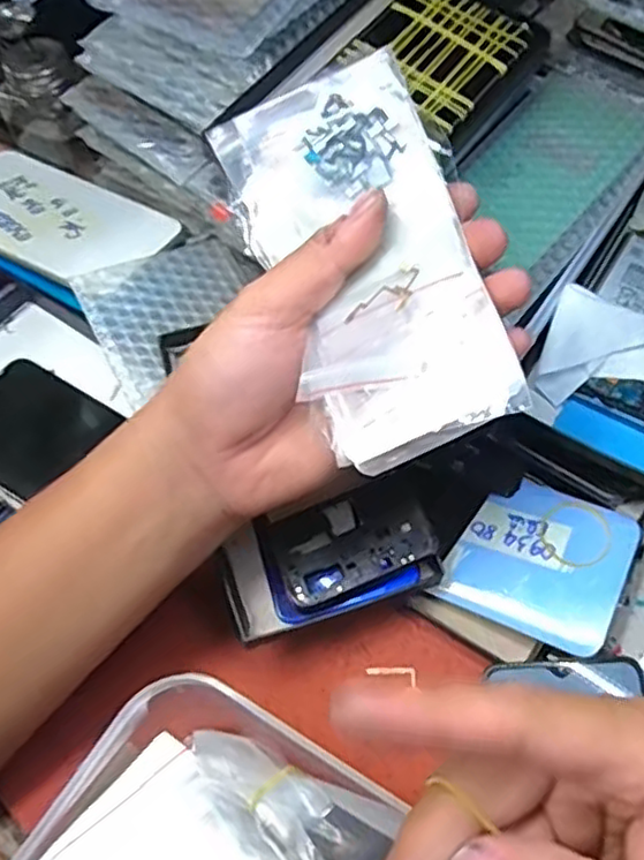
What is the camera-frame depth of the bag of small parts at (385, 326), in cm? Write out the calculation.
Edges: (298, 87), (441, 447)
True span across the line of sight ≈ 15.1 cm
Span in the image = √((441 - 298)² + (447 - 87)²) = 387 px
Focal length ≈ 730 px
Distance = focal length · true span / span in the image = 730 · 15.1 / 387 = 28.5 cm
